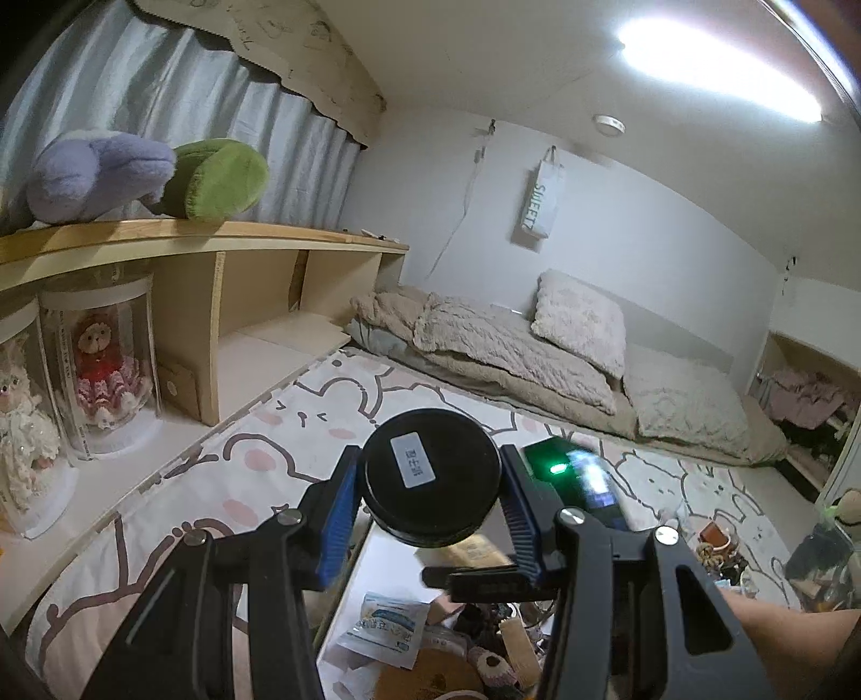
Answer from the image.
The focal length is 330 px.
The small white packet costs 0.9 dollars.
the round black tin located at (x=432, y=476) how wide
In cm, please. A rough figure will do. 5 cm
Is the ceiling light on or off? The ceiling light is on.
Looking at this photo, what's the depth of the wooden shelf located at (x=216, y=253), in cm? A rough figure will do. 32 cm
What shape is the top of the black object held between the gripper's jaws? Round
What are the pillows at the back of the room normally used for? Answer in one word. Resting
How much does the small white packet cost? 0.9 dollars
